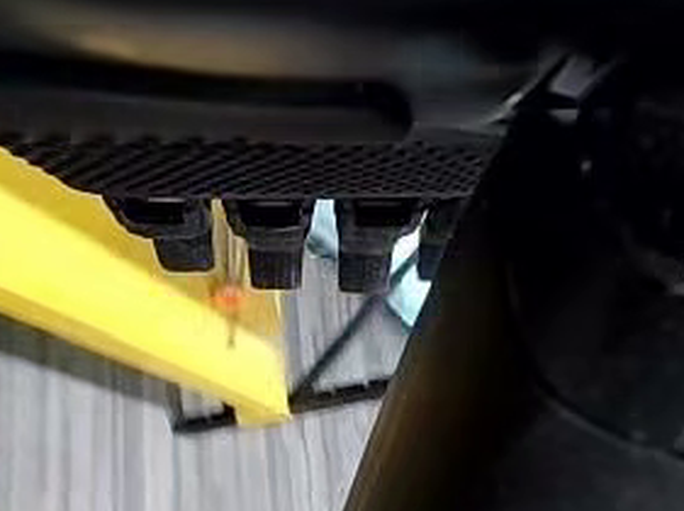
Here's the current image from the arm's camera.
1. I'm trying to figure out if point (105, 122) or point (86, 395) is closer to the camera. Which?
Closer: point (105, 122)
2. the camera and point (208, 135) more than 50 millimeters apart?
yes
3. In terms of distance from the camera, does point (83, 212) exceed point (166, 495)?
no
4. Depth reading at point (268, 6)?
The depth is 55 millimeters.
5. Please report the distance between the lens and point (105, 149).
About 77 millimeters.
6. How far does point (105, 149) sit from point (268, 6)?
About 30 millimeters.
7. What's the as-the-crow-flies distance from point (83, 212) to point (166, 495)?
Estimated: 465 millimeters.
